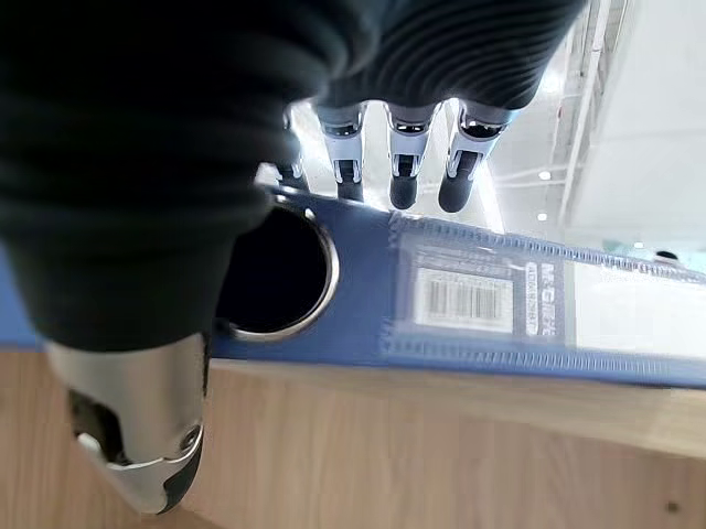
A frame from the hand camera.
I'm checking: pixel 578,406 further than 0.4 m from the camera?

No.

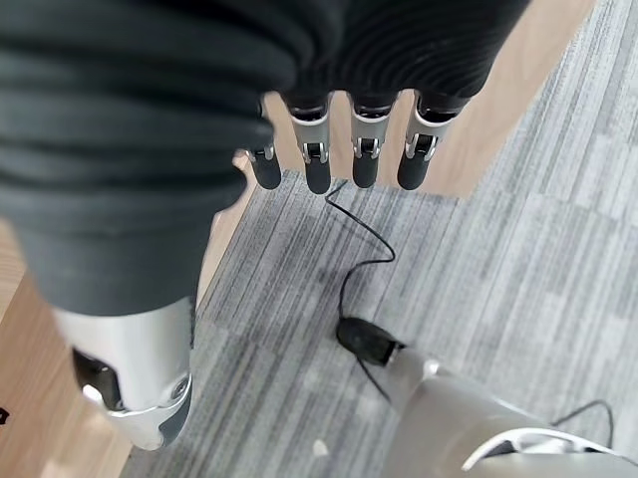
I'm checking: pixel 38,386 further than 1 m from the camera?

No.

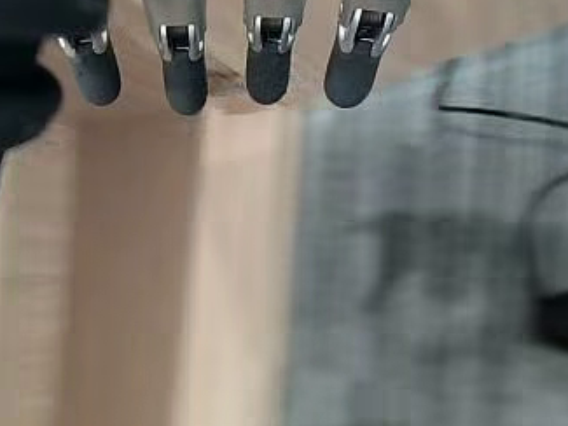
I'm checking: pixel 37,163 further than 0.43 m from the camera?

Yes.

